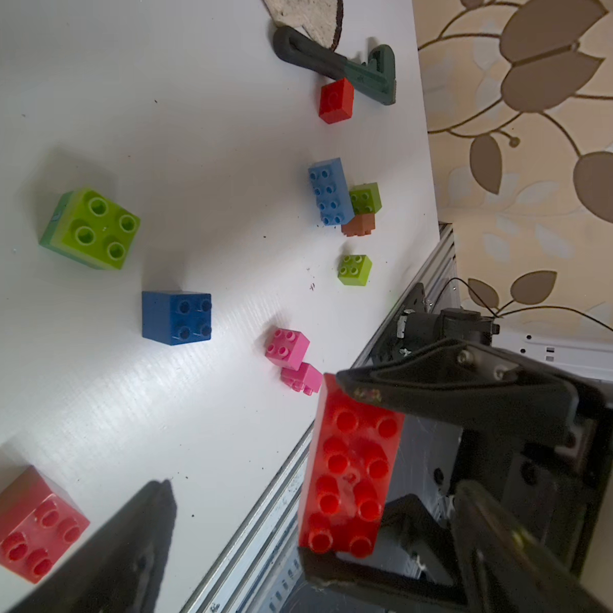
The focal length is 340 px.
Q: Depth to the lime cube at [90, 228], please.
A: Around 17.8 cm.
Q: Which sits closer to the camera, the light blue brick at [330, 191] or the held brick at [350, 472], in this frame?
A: The nearer one is the held brick.
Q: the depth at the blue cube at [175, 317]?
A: I'd estimate 22.4 cm.
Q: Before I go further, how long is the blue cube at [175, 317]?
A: It's 4.8 cm long.
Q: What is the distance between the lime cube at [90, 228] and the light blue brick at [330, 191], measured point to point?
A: I get 24.7 cm.
